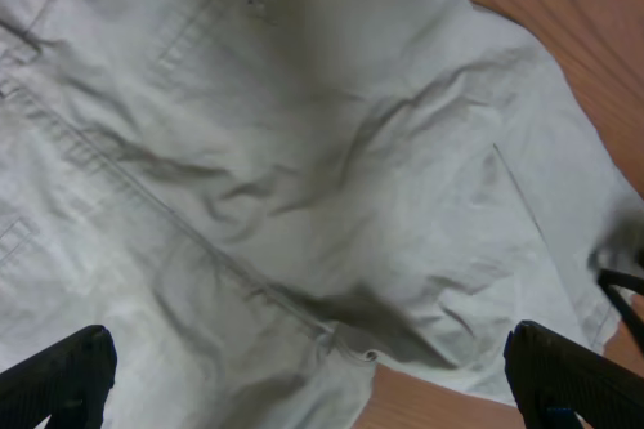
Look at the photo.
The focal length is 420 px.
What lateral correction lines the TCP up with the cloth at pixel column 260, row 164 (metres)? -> 0.035 metres left
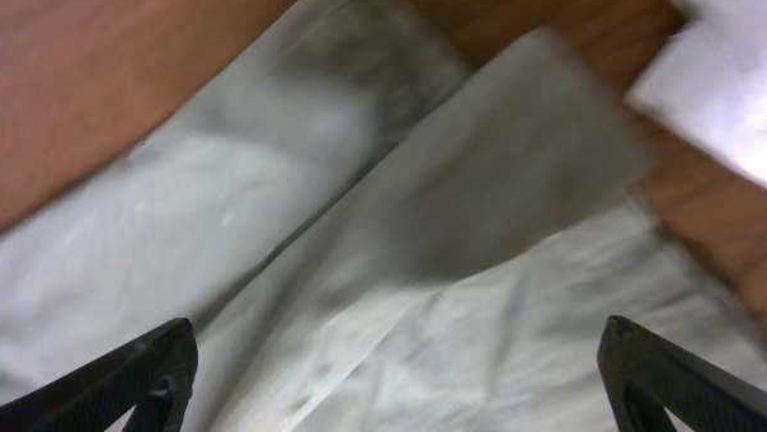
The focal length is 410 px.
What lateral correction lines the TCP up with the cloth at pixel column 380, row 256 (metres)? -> 0.006 metres left
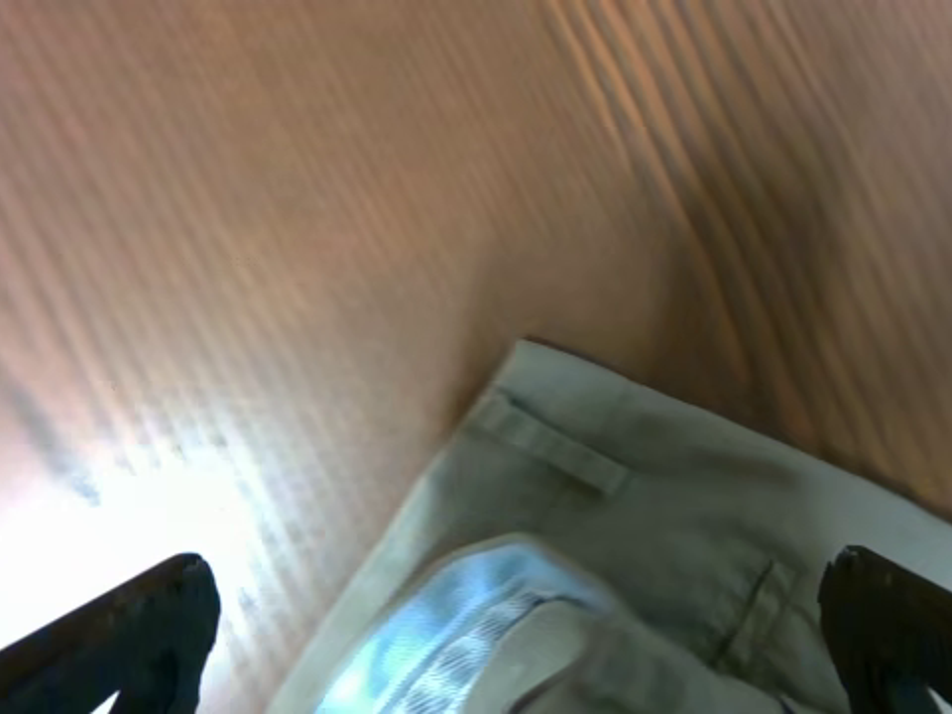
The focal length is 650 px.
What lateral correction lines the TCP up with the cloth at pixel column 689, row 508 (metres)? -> 0.055 metres right
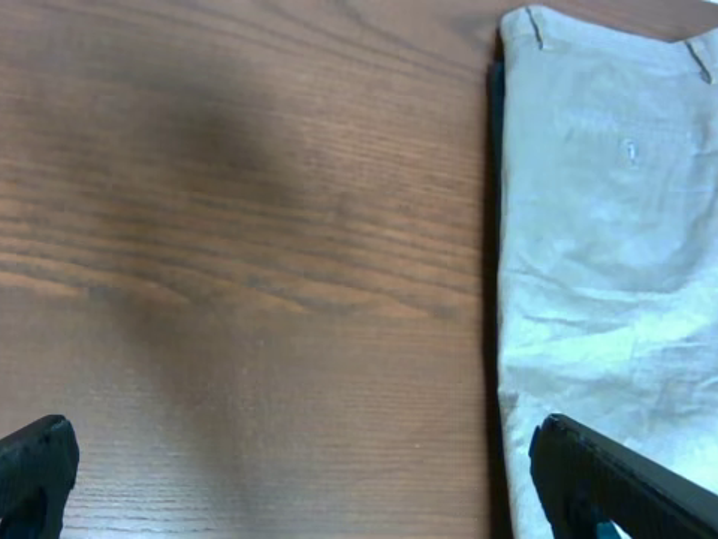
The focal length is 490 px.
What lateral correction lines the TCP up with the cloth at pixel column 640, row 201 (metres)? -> 0.269 metres right
